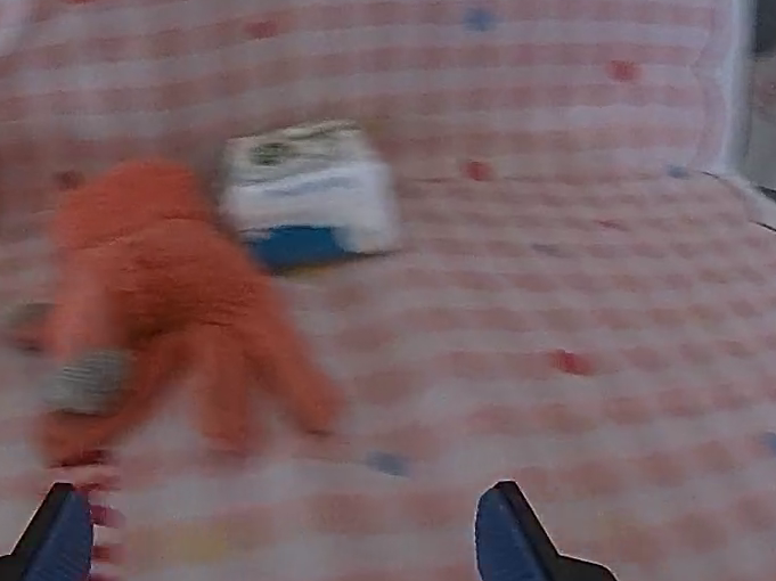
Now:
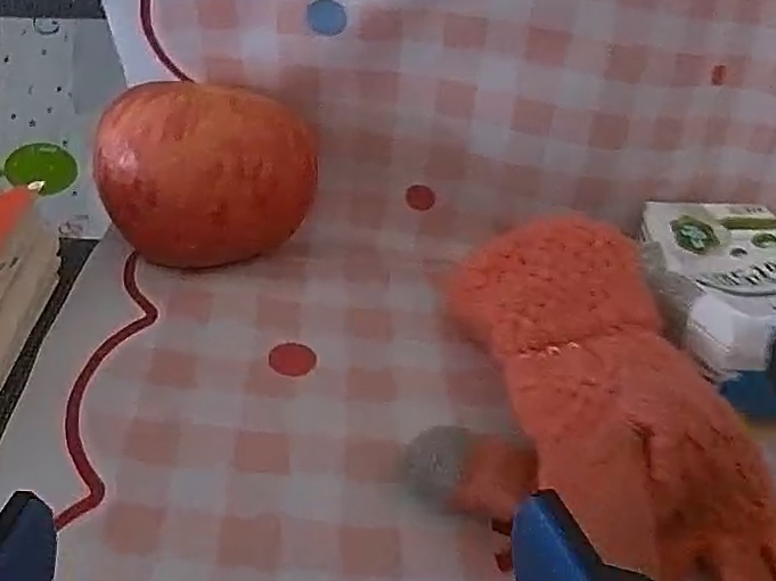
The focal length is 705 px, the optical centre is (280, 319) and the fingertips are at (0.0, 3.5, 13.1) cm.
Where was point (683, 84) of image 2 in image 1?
[226, 45]
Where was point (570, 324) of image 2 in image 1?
[112, 226]
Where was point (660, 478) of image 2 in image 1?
[127, 295]
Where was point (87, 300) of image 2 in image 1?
out of view
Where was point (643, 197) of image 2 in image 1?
[225, 136]
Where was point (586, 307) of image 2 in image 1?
[126, 213]
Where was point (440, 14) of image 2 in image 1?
[35, 49]
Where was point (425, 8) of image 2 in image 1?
[24, 48]
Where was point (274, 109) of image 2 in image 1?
out of view
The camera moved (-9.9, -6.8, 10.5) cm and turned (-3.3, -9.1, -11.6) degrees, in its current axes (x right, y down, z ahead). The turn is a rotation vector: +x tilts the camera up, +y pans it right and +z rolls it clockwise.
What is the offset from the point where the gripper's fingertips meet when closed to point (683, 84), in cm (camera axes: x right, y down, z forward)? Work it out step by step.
Match in image 1: (226, 45)
Lens distortion: too large to triangulate
Estimated depth ~ 22.9 cm
Right of the camera ~ 15.5 cm
Down from the camera ~ -9.1 cm
From the fingertips = (right, down, depth) - fingertips = (15.5, -9.1, 22.9) - (0.0, 3.5, 13.1) = (15.5, -12.6, 9.8) cm
Is that point where the fingertips would close? no
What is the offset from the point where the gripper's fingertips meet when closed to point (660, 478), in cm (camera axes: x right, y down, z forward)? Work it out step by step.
Match in image 1: (127, 295)
Lens distortion: too large to triangulate
Estimated depth ~ 14.2 cm
Right of the camera ~ 8.7 cm
Down from the camera ~ 3.7 cm
From the fingertips = (right, down, depth) - fingertips = (8.7, 3.7, 14.2) - (0.0, 3.5, 13.1) = (8.7, 0.2, 1.1) cm
Is that point where the fingertips would close? no
